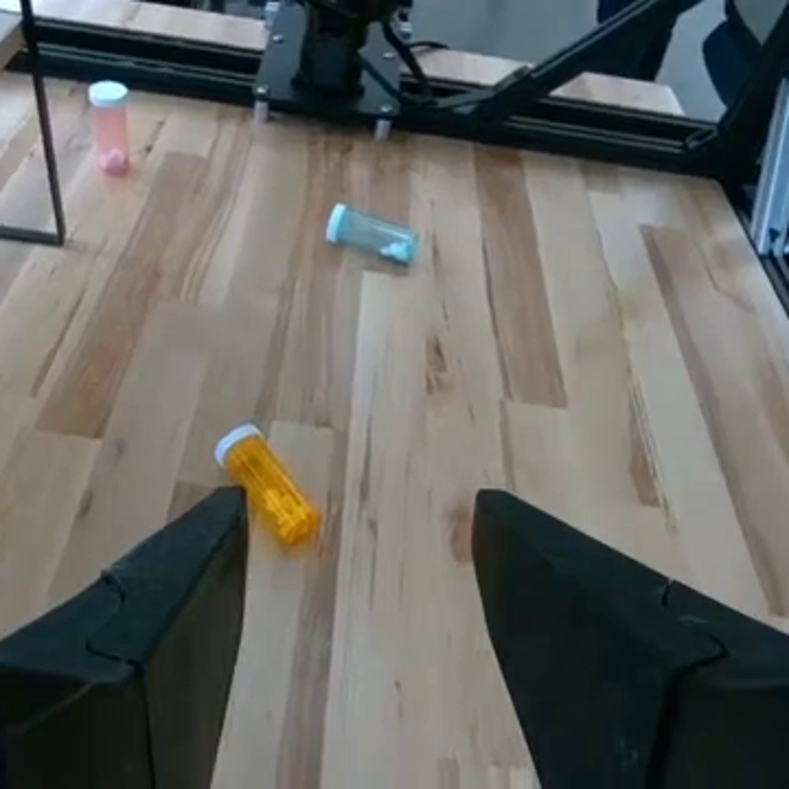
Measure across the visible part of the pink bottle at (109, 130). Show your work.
Real size ≈ 6.4 cm
Edge pixels: (107, 81), (112, 173)
Size in the image = √((112 - 107)² + (173 - 81)²) = 92 px
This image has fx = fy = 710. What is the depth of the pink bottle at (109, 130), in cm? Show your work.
Depth = focal length × real size / size in the image = 710 × 6.4 / 92 = 49.4 cm
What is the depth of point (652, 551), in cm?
36.7
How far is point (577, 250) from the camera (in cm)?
53.1
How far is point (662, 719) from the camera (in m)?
0.062
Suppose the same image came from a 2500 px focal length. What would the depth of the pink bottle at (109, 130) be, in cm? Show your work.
Depth = focal length × real size / size in the image = 2500 × 6.4 / 92 = 173.9 cm
